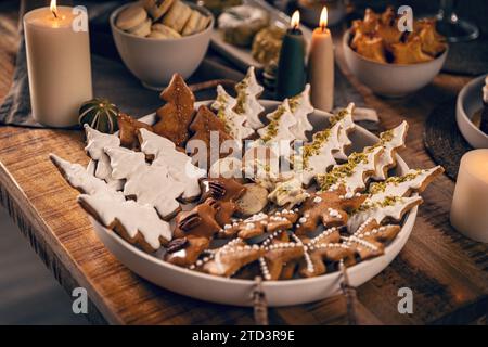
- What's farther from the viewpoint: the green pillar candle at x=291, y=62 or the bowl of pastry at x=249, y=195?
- The green pillar candle.
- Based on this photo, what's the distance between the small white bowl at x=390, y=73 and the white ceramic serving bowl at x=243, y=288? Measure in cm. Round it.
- 43 cm.
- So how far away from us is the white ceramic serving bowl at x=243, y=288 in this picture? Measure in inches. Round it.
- 38 in.
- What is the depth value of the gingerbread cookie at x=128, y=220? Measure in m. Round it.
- 0.99 m.
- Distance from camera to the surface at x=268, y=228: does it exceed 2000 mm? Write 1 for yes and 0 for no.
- 0
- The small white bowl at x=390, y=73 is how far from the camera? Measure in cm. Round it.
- 129 cm.
